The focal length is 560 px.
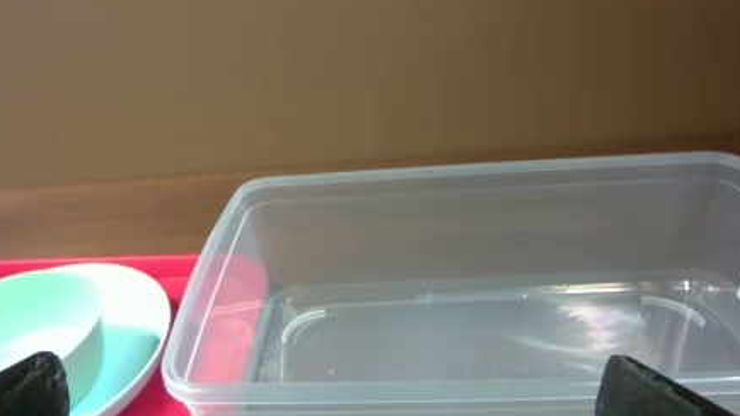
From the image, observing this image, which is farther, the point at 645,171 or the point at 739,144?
the point at 739,144

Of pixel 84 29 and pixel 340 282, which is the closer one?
pixel 340 282

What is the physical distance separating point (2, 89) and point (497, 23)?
0.528 metres

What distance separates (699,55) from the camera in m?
0.580

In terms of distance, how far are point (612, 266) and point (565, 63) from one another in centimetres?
27.5

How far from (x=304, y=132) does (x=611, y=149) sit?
1.091 feet

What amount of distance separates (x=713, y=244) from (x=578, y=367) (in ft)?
0.397

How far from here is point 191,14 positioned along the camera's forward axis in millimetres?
536

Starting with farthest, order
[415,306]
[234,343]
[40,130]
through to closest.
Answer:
[40,130] → [415,306] → [234,343]

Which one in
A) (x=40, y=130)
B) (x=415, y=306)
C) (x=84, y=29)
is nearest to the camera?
(x=415, y=306)

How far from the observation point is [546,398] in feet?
0.653

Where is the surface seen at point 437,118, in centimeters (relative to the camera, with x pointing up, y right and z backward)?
(9.7, 7.2, -60.2)

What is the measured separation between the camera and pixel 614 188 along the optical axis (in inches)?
13.72

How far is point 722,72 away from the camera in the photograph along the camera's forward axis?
0.589 m

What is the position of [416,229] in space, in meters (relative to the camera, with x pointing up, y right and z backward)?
(-0.014, 0.030, -0.367)

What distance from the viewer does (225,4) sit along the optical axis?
533 mm

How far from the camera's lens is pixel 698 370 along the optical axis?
1.057 feet

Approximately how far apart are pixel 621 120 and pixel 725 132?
116 millimetres

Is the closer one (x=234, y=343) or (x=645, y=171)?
(x=234, y=343)

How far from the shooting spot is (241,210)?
330 millimetres

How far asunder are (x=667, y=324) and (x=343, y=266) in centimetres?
20.5

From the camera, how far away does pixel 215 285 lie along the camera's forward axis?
0.903ft

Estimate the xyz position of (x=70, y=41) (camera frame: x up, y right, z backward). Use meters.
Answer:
(0.172, -0.310, -0.543)
